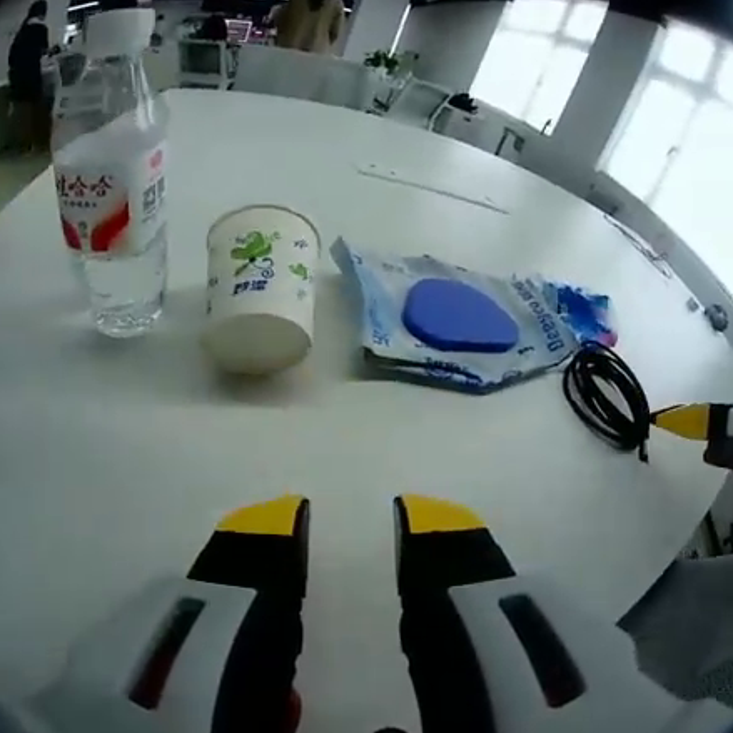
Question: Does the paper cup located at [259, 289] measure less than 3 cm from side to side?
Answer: No.

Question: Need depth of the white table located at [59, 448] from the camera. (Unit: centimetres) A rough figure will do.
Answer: 12 cm.

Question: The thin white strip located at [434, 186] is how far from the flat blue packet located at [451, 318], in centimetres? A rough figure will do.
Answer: 35 cm.

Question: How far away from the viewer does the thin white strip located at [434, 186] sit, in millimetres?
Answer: 513 mm.

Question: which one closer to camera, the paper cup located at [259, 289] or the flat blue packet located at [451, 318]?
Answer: The paper cup.

